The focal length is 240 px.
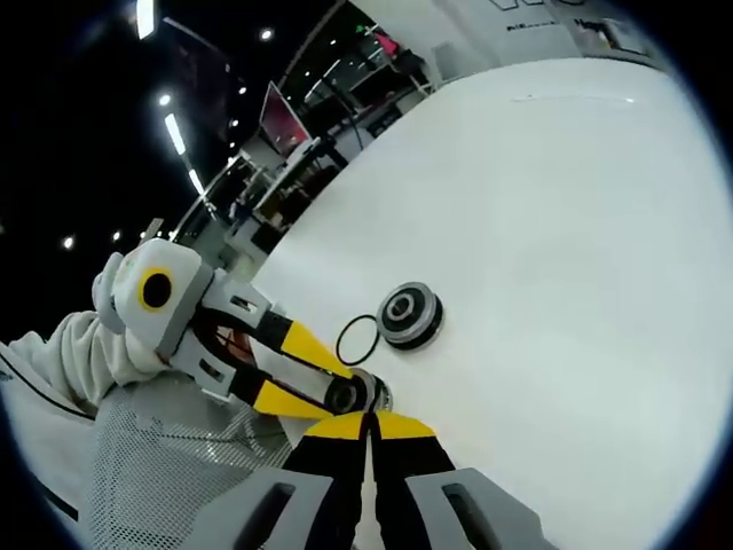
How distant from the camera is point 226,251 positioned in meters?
3.818

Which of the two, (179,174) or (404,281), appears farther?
(179,174)

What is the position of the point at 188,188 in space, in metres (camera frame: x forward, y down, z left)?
(3.163, -1.843, 3.256)

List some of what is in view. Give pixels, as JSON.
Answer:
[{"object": "loose black rubber ring", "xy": [357, 339]}]

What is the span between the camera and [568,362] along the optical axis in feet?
0.274

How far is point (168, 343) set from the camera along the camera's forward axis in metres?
0.125

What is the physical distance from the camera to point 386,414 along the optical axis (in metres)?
0.098

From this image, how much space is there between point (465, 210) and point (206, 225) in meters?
4.775

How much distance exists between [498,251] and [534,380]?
9.2 centimetres

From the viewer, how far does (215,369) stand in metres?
0.133

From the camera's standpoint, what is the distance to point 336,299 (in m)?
0.241

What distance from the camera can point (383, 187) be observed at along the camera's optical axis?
0.347 meters

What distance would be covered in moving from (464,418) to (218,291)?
0.591ft

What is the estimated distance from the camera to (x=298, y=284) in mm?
326

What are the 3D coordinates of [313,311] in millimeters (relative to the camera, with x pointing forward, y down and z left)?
(257, 22, 61)

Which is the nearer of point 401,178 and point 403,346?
point 403,346

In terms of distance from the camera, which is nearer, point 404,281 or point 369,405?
point 369,405

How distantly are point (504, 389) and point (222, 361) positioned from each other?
16.9 cm
